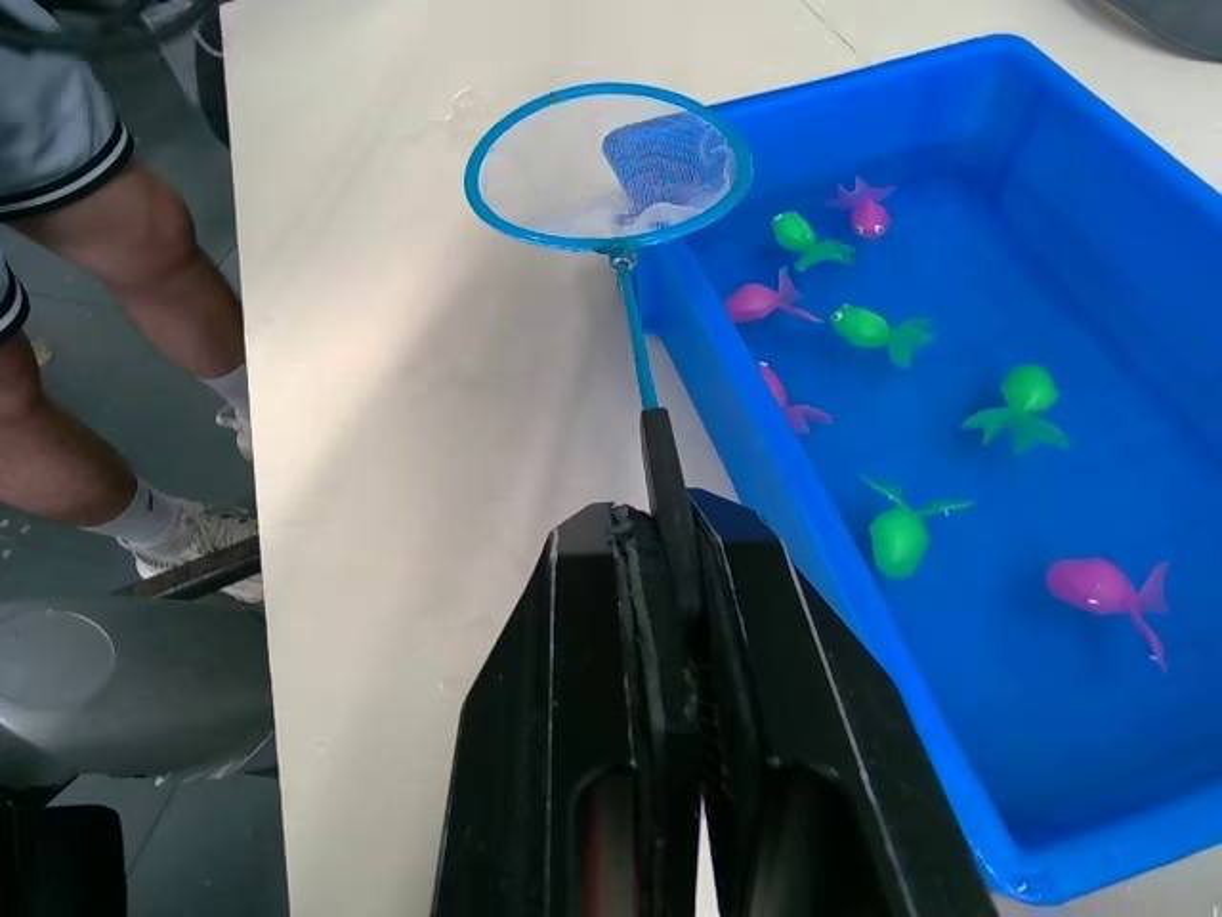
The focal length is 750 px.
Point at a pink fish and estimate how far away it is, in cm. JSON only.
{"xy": [871, 220], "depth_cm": 32.3}
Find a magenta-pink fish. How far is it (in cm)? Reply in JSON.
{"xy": [753, 300], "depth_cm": 30.0}
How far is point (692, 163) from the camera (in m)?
0.20
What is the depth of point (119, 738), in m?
0.37
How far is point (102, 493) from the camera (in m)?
0.86
